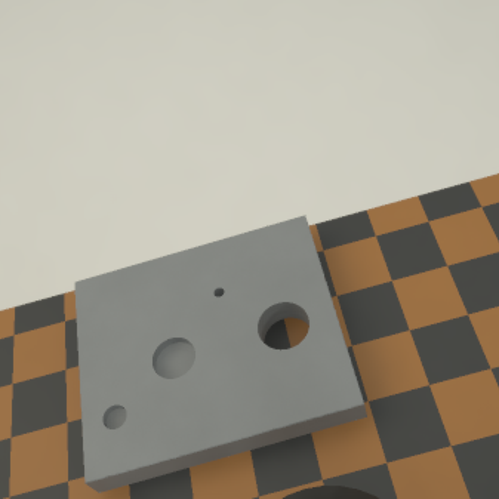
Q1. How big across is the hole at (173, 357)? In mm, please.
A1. 25 millimetres

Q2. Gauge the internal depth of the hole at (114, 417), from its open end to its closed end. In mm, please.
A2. 5 millimetres

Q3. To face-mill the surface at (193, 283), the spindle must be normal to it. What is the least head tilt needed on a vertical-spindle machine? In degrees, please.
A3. 0°

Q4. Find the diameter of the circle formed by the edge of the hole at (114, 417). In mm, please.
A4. 13 millimetres

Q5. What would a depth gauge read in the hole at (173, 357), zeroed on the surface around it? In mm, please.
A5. 6 millimetres

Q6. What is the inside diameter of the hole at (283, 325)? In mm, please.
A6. 29 millimetres

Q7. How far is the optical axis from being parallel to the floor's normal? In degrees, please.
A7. 35°

